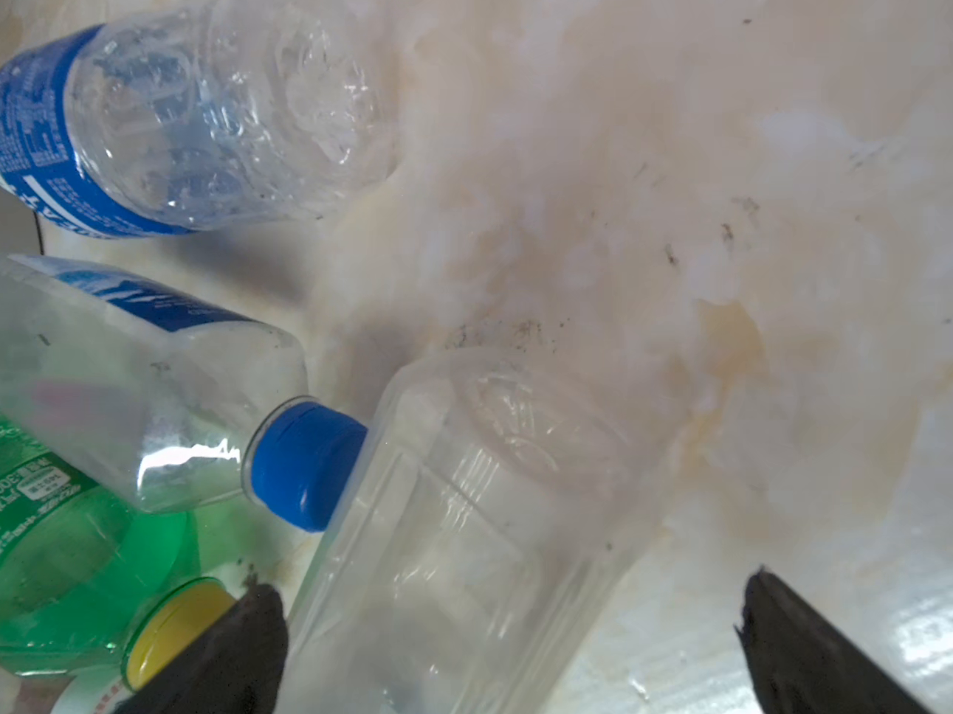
Side of the gripper the blue label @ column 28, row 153 is on (as seen in the image): left
Looking at the image, the green bottle is positioned relative to the blue label in this vertical direction: down.
Direction to move the gripper sideways, away from the green bottle: right.
